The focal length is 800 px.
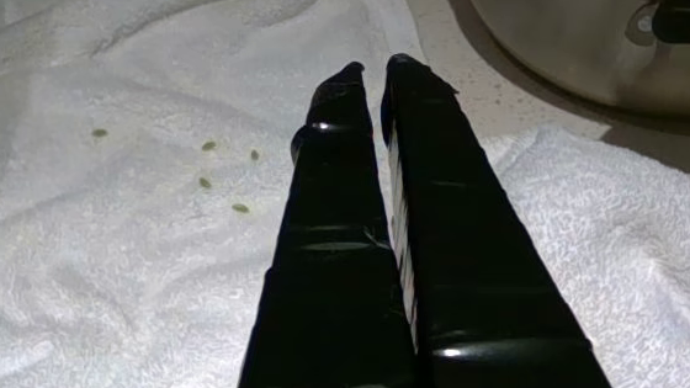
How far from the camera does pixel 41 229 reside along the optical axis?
38.9 centimetres

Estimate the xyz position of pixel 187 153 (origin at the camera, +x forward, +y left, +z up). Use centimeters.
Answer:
(42.4, 8.5, 2.2)

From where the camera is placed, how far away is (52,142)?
0.429 meters

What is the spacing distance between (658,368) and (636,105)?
0.192 meters

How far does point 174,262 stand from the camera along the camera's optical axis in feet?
1.247

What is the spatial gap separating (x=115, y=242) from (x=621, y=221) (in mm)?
229

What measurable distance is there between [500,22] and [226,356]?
9.74 inches

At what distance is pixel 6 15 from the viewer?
496mm

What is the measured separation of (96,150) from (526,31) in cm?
24.5

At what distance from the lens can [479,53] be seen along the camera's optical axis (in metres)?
0.499

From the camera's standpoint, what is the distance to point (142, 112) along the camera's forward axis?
0.444 metres

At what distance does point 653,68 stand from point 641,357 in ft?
0.594

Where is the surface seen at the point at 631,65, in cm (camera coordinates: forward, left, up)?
(42.0, -14.8, 6.7)

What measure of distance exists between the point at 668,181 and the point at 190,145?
9.36 inches

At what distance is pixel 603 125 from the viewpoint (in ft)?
1.497

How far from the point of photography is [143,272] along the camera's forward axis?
0.377 metres

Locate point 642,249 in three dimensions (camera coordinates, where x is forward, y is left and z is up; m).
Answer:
(0.313, -0.113, -0.021)

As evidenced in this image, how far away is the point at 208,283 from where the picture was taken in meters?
0.373
